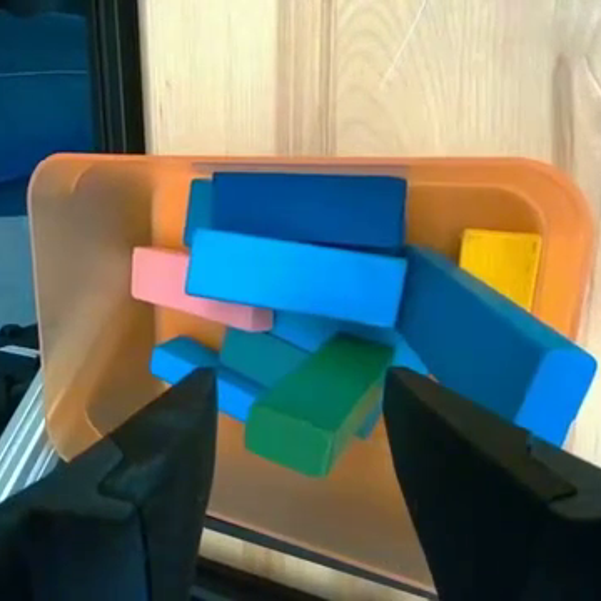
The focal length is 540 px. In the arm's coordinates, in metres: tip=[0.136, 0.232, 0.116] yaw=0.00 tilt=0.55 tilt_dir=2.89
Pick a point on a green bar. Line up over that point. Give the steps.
Green bar: at (309, 416)
Spot straight below the gripper: (414, 310)
Error right in the picture ≈ -0.014 m
Error up in the picture ≈ -0.020 m
Picture right, in the arm's axes = (cos(yaw), sin(yaw)) = (cos(0.00), sin(0.00)) = (1.000, 0.000)
Picture up, in the arm's axes = (-sin(yaw), cos(yaw)) = (0.000, 1.000)
Move = error right * picture right + error up * picture up = -0.014 * (1.000, 0.000) + (-0.020) * (0.000, 1.000) = (-0.014, -0.020) m
Goal = tip + move = (0.136, 0.232) + (-0.014, -0.020) = (0.122, 0.212) m
Distance to move = sqrt((-0.014)^2 + (-0.020)^2) = 0.024 m
Already lined up (within 0.02 m)? 0.024 >= 0.02, so no
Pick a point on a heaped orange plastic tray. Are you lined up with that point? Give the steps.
Heaped orange plastic tray: at (109, 201)
Spot straight below the gripper: (414, 310)
Error right in the picture ≈ -0.129 m
Error up in the picture ≈ 0.032 m
Picture right, in the arm's axes = (cos(yaw), sin(yaw)) = (cos(0.00), sin(0.00)) = (1.000, 0.000)
Picture up, in the arm's axes = (-sin(yaw), cos(yaw)) = (0.000, 1.000)
Move = error right * picture right + error up * picture up = -0.129 * (1.000, 0.000) + 0.032 * (0.000, 1.000) = (-0.129, 0.032) m
Goal = tip + move = (0.136, 0.232) + (-0.129, 0.032) = (0.007, 0.264) m
Distance to move = sqrt((-0.129)^2 + 0.032^2) = 0.133 m
Lined up (within 0.02 m)? 0.133 >= 0.02, so no
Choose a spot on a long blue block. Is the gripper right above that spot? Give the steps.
Long blue block: at (494, 353)
Spot straight below the gripper: (414, 310)
Error right in the picture ≈ 0.028 m
Error up in the picture ≈ 0.000 m
Picture right, in the arm's axes = (cos(yaw), sin(yaw)) = (cos(0.00), sin(0.00)) = (1.000, 0.000)
Picture up, in the arm's axes = (-sin(yaw), cos(yaw)) = (0.000, 1.000)
Move = error right * picture right + error up * picture up = 0.028 * (1.000, 0.000) + 0.000 * (0.000, 1.000) = (0.028, 0.000) m
Goal = tip + move = (0.136, 0.232) + (0.028, 0.000) = (0.164, 0.232) m
Distance to move = sqrt(0.028^2 + 0.000^2) = 0.028 m
Lined up (within 0.02 m)? 0.028 >= 0.02, so no
